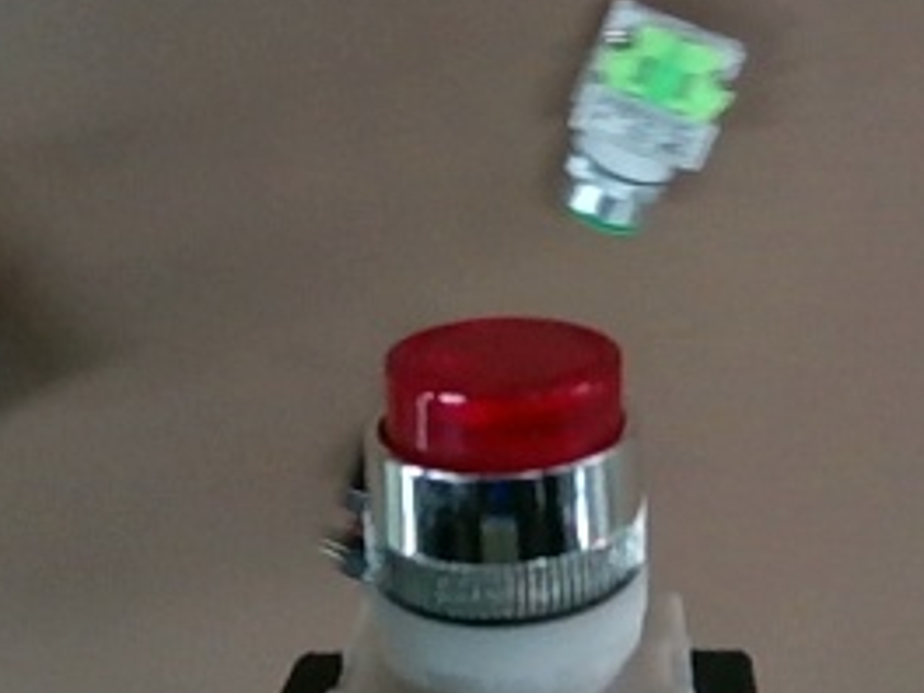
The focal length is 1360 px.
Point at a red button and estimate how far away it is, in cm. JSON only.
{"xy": [495, 393], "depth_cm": 13.1}
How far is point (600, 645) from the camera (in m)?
0.135
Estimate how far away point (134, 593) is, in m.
0.488
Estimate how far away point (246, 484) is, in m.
0.465
